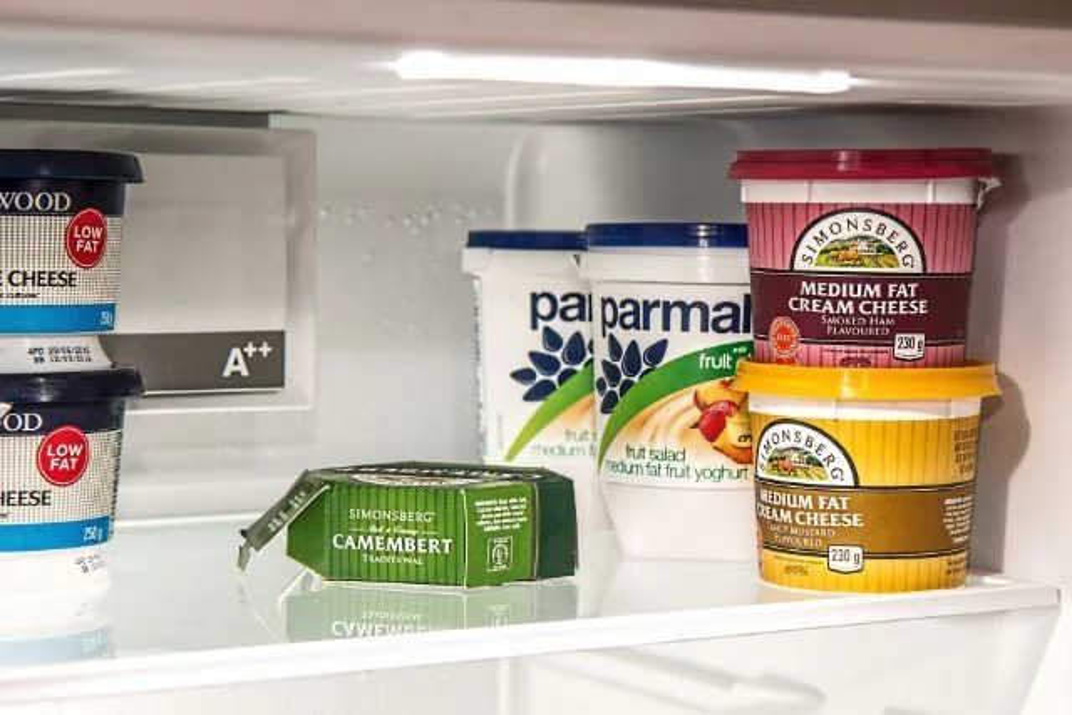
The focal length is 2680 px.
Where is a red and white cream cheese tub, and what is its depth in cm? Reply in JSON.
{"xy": [861, 253], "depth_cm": 94.9}
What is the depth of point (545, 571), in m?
0.99
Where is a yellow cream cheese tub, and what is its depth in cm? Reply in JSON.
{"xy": [865, 473], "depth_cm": 95.7}
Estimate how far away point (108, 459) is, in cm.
96.2
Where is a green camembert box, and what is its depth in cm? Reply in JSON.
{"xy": [426, 523], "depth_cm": 96.5}
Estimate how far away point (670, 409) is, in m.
1.02
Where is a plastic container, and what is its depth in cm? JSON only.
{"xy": [672, 387], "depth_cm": 102.4}
